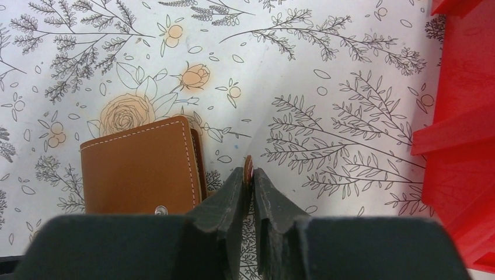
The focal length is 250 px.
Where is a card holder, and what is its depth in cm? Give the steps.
Location: (141, 163)
Endpoints: (82, 176), (202, 162)
Size in the image = sqrt((202 - 82)**2 + (176 - 162)**2) = 121 px
Physical size ~ 7.2 cm
Distance = focal length * physical size / size in the image = 250 * 7.2 / 121 = 14.9 cm
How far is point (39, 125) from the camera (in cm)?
17.7
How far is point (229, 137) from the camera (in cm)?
16.0
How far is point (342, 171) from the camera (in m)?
0.149
